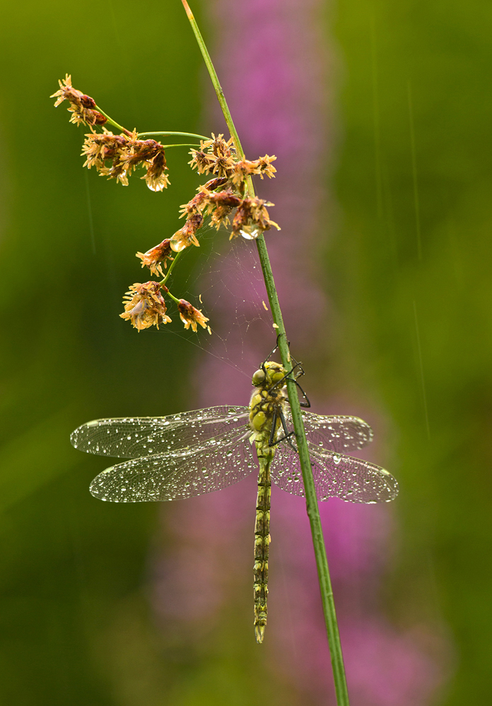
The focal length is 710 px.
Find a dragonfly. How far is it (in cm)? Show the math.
Pixel: (232, 459)
Edge pixels: (73, 444), (396, 481)
Size in pixels = √((396 - 73)² + (481 - 444)²) = 325 px
Actual size ≈ 5.8 cm
Distance from the camera = focal length × actual size / size in pixels = 710 × 5.8 / 325 = 12.7 cm
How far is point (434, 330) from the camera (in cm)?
18.3
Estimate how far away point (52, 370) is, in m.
0.188
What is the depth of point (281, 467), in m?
0.127
